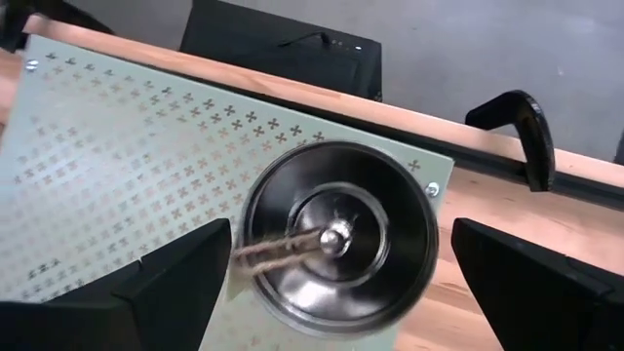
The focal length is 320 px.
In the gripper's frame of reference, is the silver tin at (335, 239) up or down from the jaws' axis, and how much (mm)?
37 mm down
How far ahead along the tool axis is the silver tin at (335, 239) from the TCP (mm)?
roughly 55 mm
